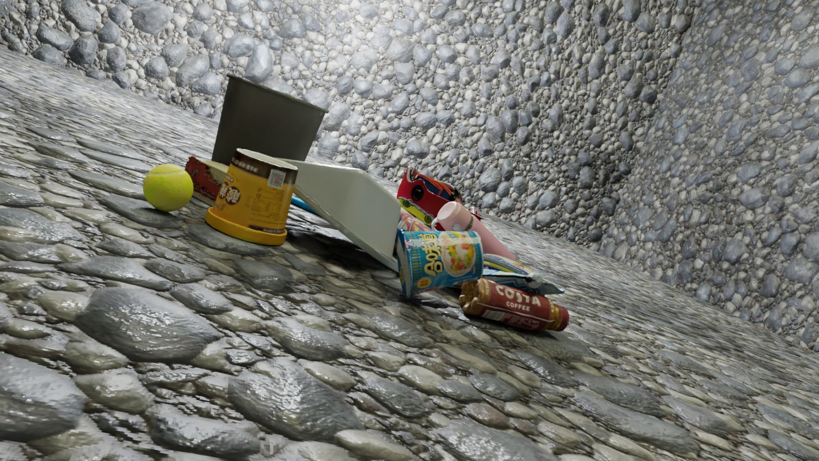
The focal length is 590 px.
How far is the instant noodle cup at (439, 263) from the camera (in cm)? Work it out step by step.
Opposite edges: (398, 263), (483, 263)
Real size ~ 12.0 cm
Apparent size = 483 - 398 = 85 px
Distance = focal length * real size / apparent size = 590 * 12.0 / 85 = 83.3 cm
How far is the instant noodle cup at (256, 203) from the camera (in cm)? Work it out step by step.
Opposite edges: (268, 155), (240, 239)
Real size ~ 13.0 cm
Apparent size = sqrt((268 - 240)**2 + (239 - 155)**2) = 89 px
Distance = focal length * real size / apparent size = 590 * 13.0 / 89 = 86.2 cm
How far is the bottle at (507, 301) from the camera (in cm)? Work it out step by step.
Opposite edges: (460, 293), (568, 320)
Real size ~ 16.9 cm
Apparent size = sqrt((568 - 460)**2 + (320 - 293)**2) = 111 px
Distance = focal length * real size / apparent size = 590 * 16.9 / 111 = 89.8 cm
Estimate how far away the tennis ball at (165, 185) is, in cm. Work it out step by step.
Opposite edges: (142, 188), (193, 188)
Real size ~ 7.0 cm
Apparent size = 193 - 142 = 51 px
Distance = focal length * real size / apparent size = 590 * 7.0 / 51 = 81.0 cm
